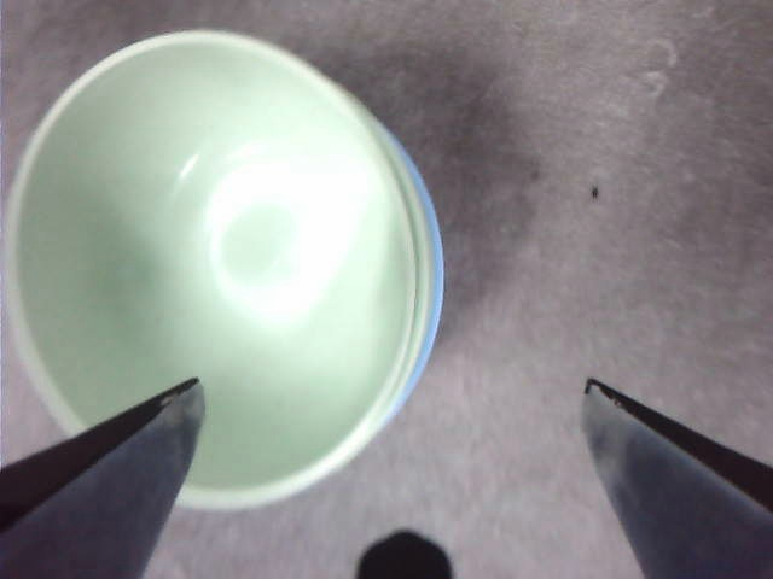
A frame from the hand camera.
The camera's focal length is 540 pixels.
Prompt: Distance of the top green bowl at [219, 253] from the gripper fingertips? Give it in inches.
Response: roughly 5.2 inches

